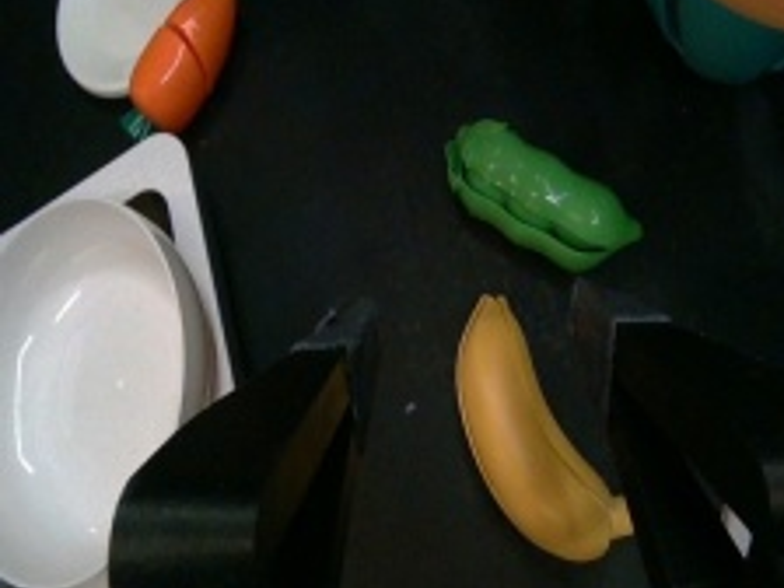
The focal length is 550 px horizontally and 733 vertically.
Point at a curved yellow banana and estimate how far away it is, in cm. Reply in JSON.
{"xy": [533, 442], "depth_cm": 22.3}
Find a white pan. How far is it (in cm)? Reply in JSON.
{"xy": [99, 418], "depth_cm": 24.0}
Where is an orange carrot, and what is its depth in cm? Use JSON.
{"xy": [190, 36], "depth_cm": 31.0}
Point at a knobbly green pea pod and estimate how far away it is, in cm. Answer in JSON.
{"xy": [540, 190], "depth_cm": 24.6}
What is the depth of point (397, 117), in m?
0.301
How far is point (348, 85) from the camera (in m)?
0.314
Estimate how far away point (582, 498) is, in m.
0.217
